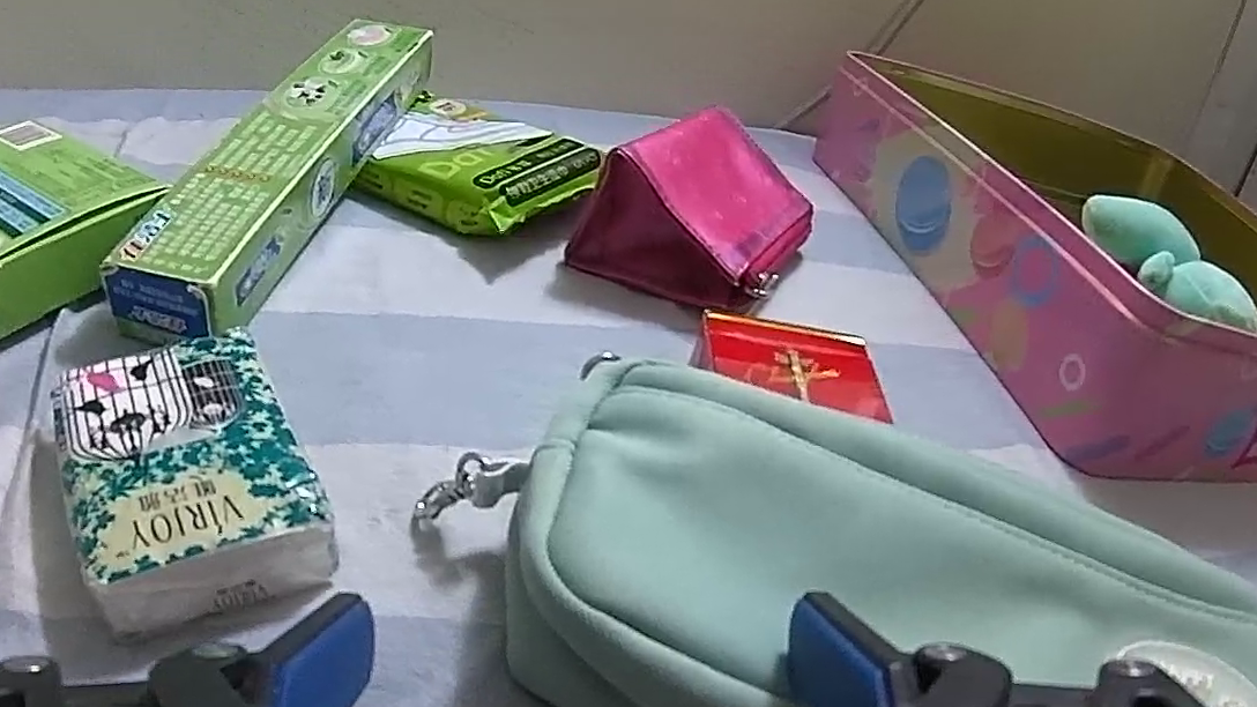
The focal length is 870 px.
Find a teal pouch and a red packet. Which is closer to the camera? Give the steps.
Teal pouch: pixel (678, 507), depth ≈ 16.7 cm
Red packet: pixel (819, 367), depth ≈ 25.5 cm
Comparison: 16.7 < 25.5
Closer to the camera: teal pouch
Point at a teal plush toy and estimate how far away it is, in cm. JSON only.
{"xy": [1198, 289], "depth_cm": 29.4}
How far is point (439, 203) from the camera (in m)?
0.319
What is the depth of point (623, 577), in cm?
15.2
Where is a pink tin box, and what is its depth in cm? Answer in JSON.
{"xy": [974, 179], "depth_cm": 32.7}
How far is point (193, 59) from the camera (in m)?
0.402
